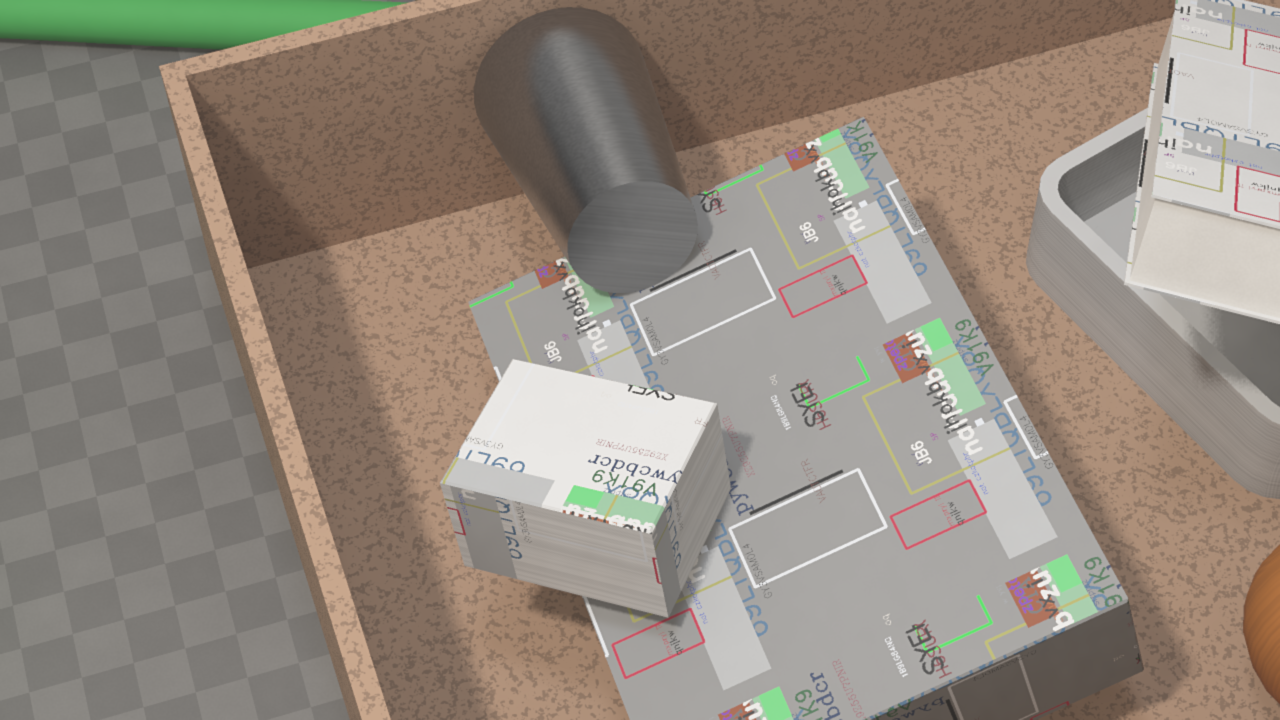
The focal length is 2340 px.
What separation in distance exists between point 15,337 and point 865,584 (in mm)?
379

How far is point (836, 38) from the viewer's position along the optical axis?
975 mm

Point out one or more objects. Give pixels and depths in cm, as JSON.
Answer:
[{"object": "box", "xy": [588, 486], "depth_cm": 75.7}]

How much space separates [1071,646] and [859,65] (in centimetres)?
32.3

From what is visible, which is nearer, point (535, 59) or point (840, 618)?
point (840, 618)

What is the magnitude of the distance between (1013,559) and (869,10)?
293mm

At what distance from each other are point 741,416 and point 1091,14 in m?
0.31

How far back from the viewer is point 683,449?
2.503 feet

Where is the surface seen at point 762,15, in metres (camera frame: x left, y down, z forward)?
(-0.050, -0.140, 0.949)

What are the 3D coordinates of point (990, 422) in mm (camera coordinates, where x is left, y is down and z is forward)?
(-119, 21, 794)

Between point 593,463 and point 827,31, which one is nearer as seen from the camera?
point 593,463

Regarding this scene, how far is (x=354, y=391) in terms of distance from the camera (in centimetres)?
92.5

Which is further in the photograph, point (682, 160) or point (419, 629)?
point (682, 160)

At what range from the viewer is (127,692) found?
0.85 metres

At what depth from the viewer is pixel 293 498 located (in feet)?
2.48

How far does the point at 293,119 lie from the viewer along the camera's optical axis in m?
0.90

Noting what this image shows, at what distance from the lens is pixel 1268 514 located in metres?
0.89

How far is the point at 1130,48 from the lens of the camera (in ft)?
3.38
